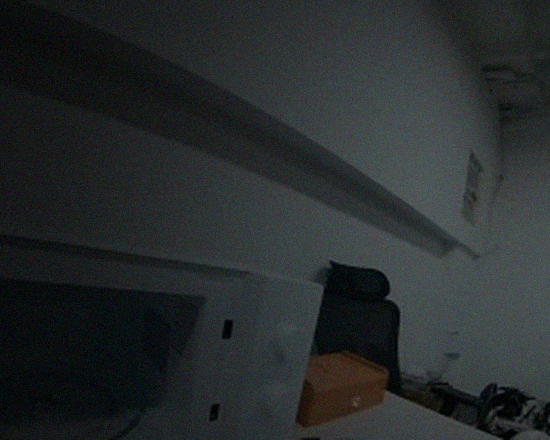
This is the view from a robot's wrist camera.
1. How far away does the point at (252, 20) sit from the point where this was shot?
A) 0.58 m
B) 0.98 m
B
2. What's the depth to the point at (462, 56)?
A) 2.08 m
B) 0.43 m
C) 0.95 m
A
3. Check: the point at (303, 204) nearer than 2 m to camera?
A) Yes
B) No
A
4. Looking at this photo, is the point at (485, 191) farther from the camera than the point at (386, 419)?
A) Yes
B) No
A
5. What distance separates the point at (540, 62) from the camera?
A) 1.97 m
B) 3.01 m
A
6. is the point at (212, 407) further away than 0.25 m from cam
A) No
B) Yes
B
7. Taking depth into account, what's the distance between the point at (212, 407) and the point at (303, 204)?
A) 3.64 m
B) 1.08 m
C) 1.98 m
B
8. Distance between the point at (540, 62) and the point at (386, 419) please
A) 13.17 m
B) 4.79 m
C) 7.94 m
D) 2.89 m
D
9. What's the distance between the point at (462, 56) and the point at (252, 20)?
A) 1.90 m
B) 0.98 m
A
